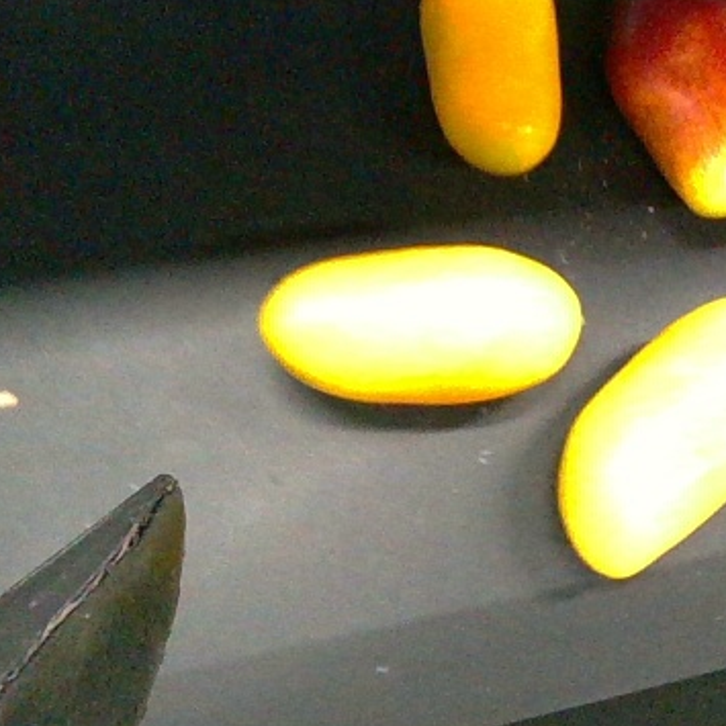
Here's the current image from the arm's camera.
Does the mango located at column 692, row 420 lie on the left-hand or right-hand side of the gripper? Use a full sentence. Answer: From the hand's current position, the mango located at column 692, row 420 is to the right.
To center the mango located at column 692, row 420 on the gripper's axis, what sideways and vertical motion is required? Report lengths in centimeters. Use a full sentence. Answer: The sideways and vertical offset from the gripper's axis to the mango located at column 692, row 420 is 7.7 centimeters right and 10.3 centimeters down.
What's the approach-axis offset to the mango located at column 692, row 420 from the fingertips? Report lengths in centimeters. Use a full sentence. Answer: In the gripper's forward direction, the gap from the tips to the mango located at column 692, row 420 measures 15.8 centimeters.
